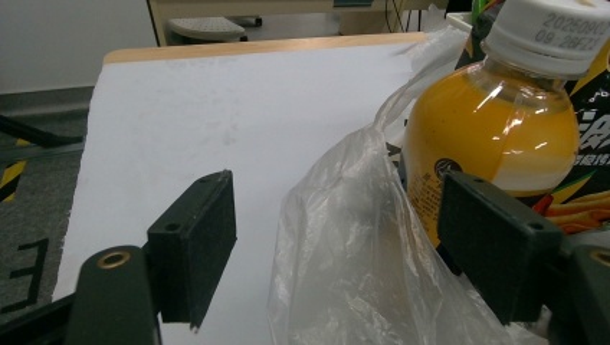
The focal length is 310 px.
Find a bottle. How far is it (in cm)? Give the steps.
Pixel: (492, 125)
Endpoints: (461, 69), (570, 167)
Size in the image = √((570 − 461)² + (167 − 69)²) = 147 px
Real size ≈ 5.1 cm
Depth = focal length × real size / size in the image = 310 × 5.1 / 147 = 10.8 cm
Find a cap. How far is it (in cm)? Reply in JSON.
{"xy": [550, 35], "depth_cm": 9.1}
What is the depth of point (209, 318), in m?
0.177
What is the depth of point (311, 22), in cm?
214.6
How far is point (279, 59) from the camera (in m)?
0.421
